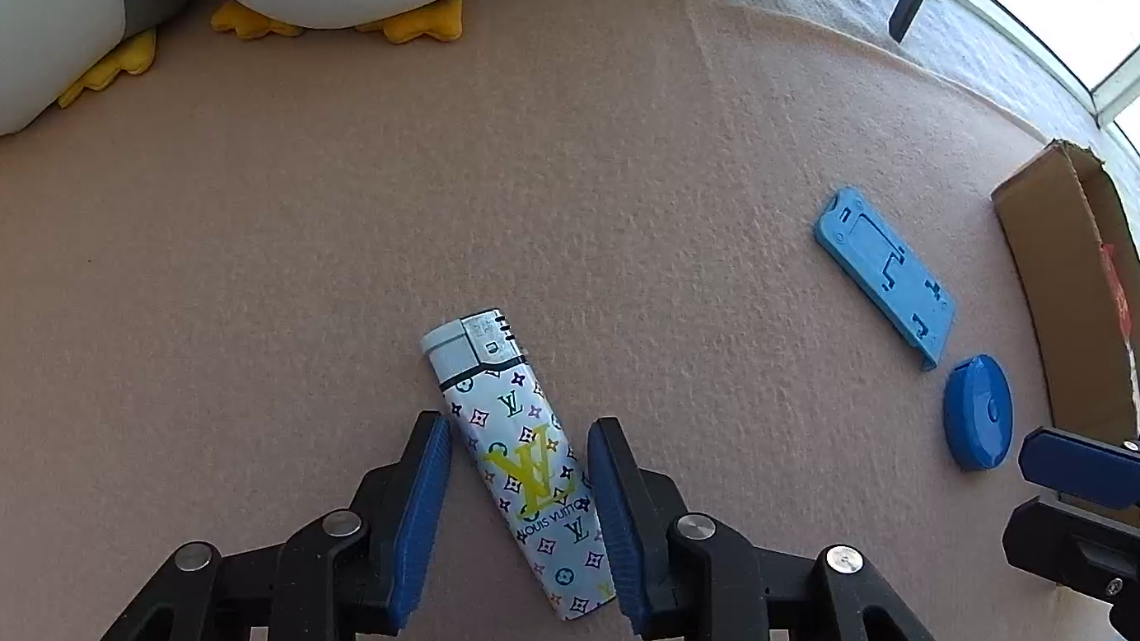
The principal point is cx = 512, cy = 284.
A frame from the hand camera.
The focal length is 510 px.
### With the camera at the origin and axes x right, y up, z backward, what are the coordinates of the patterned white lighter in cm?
(0.0, -4.0, -11.6)

